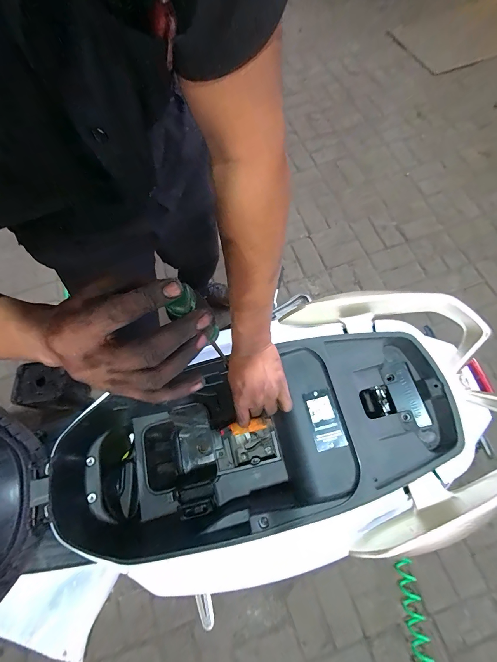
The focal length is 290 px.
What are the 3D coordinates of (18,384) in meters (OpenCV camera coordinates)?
(-0.863, 0.202, 1.096)

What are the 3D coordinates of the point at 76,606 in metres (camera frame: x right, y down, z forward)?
(-0.549, 0.879, 0.930)

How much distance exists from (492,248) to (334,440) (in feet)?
4.717

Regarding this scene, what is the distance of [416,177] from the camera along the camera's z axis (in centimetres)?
157.5

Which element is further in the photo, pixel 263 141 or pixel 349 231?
pixel 349 231

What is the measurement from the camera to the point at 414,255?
140.5 cm

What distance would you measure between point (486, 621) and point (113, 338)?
1.401m

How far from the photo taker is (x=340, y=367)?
0.442 m

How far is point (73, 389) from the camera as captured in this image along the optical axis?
1.155 meters

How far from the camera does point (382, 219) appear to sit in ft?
4.845

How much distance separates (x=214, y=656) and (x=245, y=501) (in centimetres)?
80.8

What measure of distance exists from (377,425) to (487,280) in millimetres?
1314

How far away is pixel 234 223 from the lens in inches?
11.52

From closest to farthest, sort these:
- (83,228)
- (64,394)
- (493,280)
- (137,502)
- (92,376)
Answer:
1. (92,376)
2. (83,228)
3. (137,502)
4. (64,394)
5. (493,280)

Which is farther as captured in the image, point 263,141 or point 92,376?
point 263,141

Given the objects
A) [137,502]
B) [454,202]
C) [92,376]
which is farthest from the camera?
[454,202]

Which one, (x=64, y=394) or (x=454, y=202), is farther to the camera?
(x=454, y=202)

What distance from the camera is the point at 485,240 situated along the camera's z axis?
1.329m

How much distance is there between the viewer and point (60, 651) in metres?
0.879

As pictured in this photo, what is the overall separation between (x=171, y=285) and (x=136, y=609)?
4.122 ft

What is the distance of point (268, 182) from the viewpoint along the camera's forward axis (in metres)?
0.255

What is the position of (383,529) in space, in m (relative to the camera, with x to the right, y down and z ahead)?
(0.181, 0.265, 0.390)

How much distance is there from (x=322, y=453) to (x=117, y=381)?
316mm
